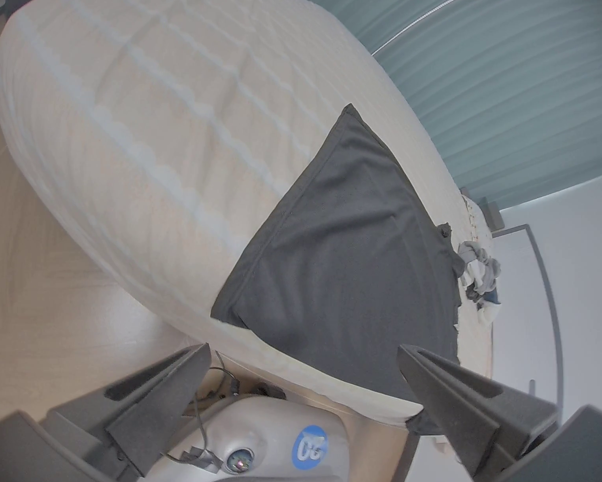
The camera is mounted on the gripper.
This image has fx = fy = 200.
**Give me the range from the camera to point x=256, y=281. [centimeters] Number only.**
16.7

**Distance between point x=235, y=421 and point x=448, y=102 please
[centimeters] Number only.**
191.2

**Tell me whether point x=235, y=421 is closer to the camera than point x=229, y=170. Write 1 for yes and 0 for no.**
0

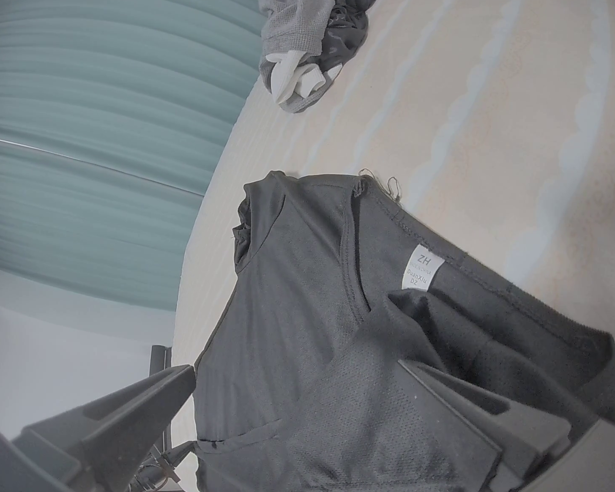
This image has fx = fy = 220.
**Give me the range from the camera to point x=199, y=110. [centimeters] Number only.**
116.9

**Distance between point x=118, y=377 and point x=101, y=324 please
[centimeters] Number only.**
59.1

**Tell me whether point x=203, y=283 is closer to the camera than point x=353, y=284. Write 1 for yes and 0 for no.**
0

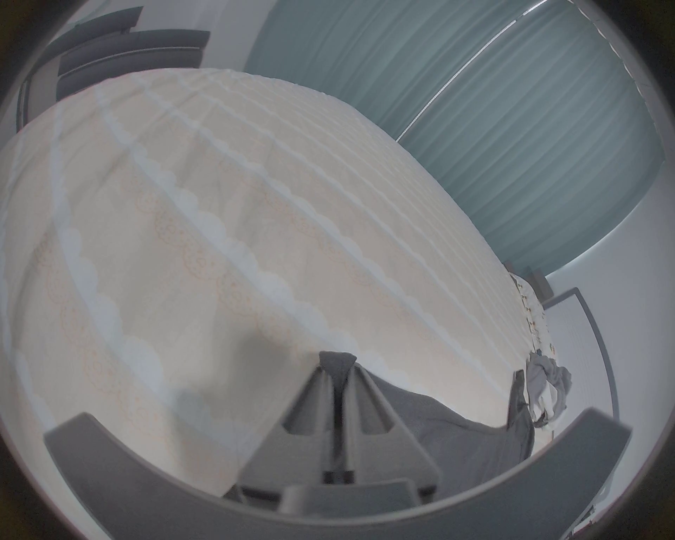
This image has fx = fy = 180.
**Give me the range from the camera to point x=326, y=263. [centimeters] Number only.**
14.0

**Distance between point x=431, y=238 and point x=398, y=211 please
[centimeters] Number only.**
8.2

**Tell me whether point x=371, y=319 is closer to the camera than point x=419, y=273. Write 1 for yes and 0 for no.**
1

